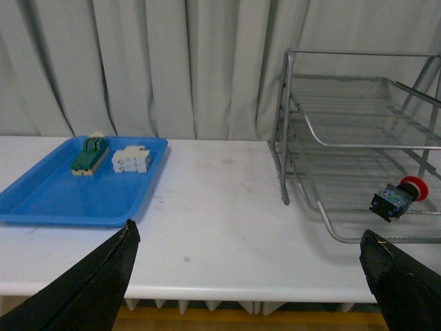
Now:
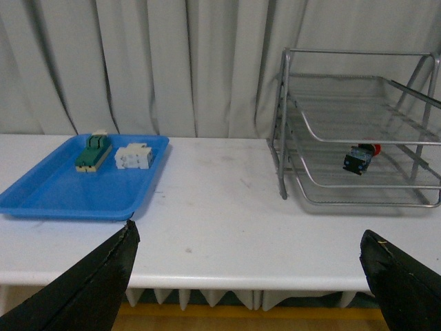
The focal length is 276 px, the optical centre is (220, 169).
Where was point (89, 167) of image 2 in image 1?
[86, 170]
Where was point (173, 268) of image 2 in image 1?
[171, 278]
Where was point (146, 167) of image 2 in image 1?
[144, 170]
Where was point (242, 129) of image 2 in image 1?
[243, 132]
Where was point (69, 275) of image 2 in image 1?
on the gripper
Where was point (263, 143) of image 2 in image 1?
[264, 145]
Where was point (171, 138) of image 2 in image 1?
[170, 141]
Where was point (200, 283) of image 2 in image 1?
[199, 295]
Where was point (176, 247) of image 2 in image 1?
[174, 256]
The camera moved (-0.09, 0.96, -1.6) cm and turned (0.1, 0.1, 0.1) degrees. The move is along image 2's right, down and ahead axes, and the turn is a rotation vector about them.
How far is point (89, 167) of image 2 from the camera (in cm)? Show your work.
Match in image 1: (86, 170)
Lens distortion: small
With the camera's turn undone = (86, 170) rotated by (-0.1, -0.1, -0.1) degrees = (85, 171)
Parallax in x = 85 - 89 = -4 px, too small to triangulate
Estimated depth ~ 60.2 cm
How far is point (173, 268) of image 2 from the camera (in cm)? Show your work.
Match in image 1: (171, 278)
Lens distortion: small
With the camera's turn undone = (171, 278) rotated by (-0.1, -0.1, -0.1) degrees = (171, 279)
Parallax in y = 279 - 268 = 11 px
Pixels from centre = 279 - 169 = 110 px
Depth = (focal length * move down - pixels from centre * move ahead) / parallax = (276 * 0.96 - 110 * (-1.6)) / 11 = (264.96 - (-176)) / 11 = 440.96 / 11 = 40.1 cm
